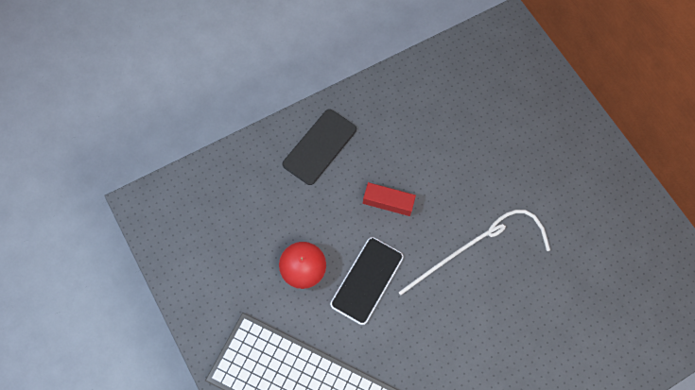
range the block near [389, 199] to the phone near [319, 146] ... 0.6 feet
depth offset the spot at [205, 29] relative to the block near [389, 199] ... 3.2 feet
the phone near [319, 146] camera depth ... 4.4 feet
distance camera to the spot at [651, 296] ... 4.1 feet
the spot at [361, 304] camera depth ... 4.0 feet
